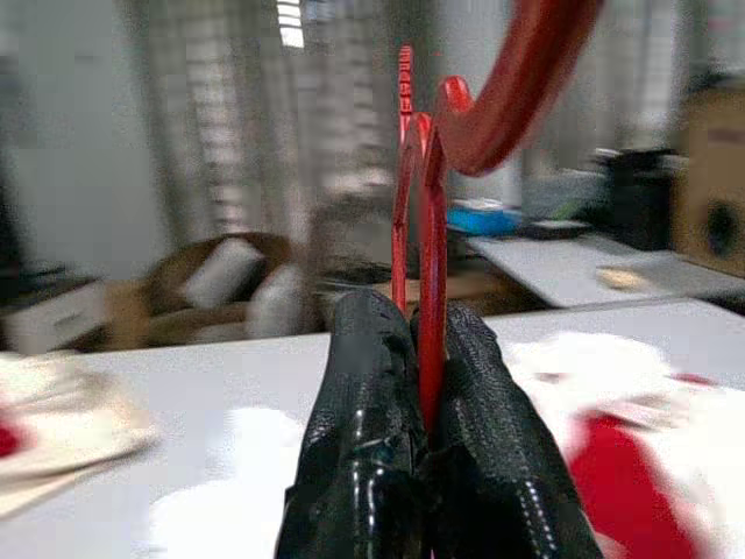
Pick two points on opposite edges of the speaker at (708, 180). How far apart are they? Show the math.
True span ≈ 32.7 cm
Edges: (708, 90), (708, 267)
Span in the image = 267 - 90 = 177 px
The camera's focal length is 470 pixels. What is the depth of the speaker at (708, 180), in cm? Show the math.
Distance from the camera = focal length × true span / span in the image = 470 × 32.7 / 177 = 86.8 cm
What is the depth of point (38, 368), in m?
0.664
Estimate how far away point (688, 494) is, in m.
0.315
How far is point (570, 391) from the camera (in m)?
0.410
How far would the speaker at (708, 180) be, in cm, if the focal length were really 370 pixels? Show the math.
Distance from the camera = focal length × true span / span in the image = 370 × 32.7 / 177 = 68.4 cm
